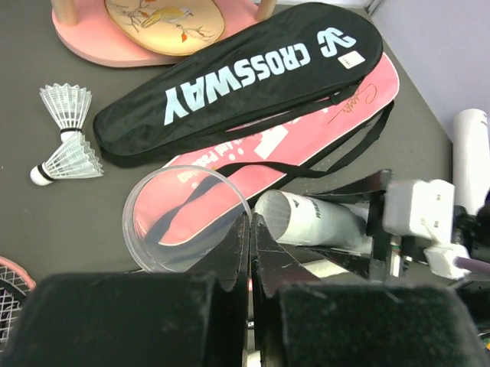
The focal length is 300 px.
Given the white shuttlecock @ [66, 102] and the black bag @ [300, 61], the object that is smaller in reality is the white shuttlecock.
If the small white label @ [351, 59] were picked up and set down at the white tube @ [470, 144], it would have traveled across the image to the right.
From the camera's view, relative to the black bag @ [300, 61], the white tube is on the right.
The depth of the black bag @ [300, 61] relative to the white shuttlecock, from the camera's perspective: farther.
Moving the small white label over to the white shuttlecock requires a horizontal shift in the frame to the left.
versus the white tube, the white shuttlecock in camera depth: closer
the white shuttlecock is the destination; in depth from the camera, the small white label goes closer
